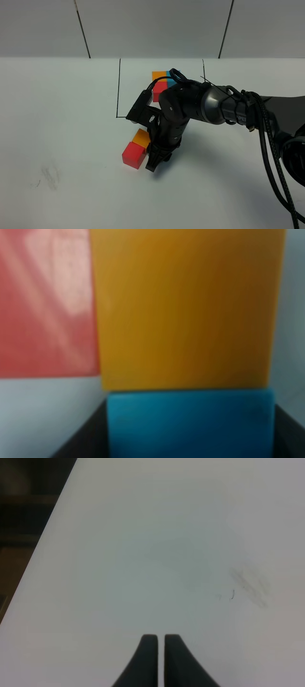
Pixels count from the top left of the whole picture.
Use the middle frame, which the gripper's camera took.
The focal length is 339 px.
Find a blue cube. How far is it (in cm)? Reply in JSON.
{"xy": [190, 420], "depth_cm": 9.3}
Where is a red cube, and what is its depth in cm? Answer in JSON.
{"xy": [40, 288], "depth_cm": 8.8}
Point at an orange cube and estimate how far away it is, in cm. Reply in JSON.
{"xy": [186, 299], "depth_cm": 8.7}
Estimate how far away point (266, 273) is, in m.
0.086
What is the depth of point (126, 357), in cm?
9.0
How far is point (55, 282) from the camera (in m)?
0.088
